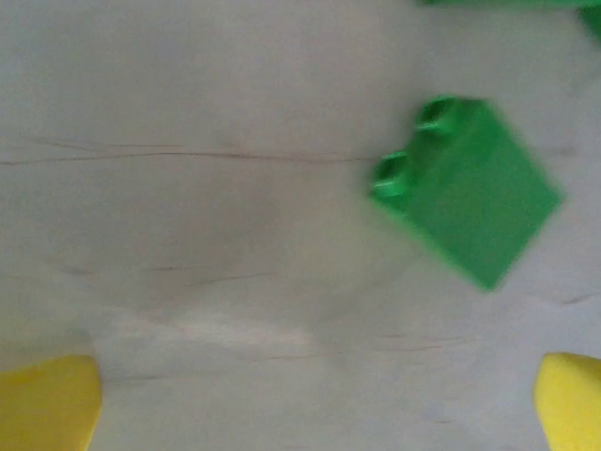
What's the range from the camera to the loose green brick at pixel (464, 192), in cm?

9.4

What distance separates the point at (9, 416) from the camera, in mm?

70

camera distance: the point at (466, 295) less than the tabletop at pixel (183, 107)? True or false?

false

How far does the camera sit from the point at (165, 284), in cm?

9.6

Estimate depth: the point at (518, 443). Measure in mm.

162

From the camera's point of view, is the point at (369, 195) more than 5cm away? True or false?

true

